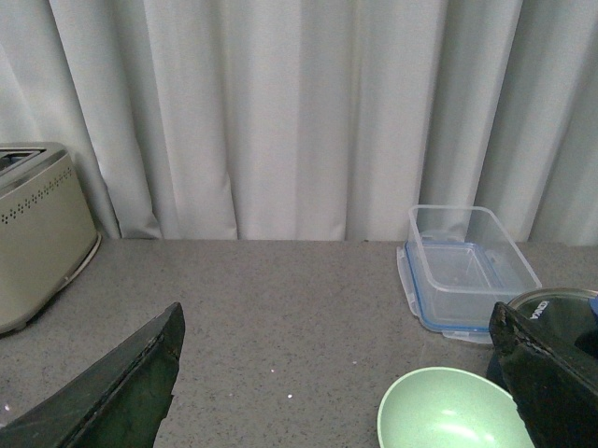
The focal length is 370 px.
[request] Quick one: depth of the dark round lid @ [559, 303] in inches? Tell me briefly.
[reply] Maybe 14.7 inches.
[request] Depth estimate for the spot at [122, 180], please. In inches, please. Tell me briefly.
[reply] Looks like 22.8 inches.
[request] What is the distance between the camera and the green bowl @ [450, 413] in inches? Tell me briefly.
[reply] The green bowl @ [450, 413] sits about 13.9 inches away.
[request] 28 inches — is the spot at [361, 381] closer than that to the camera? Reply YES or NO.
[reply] YES
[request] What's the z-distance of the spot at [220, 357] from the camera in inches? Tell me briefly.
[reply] About 17.0 inches.
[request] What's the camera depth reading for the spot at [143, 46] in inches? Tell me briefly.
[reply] It's roughly 20.0 inches from the lens.
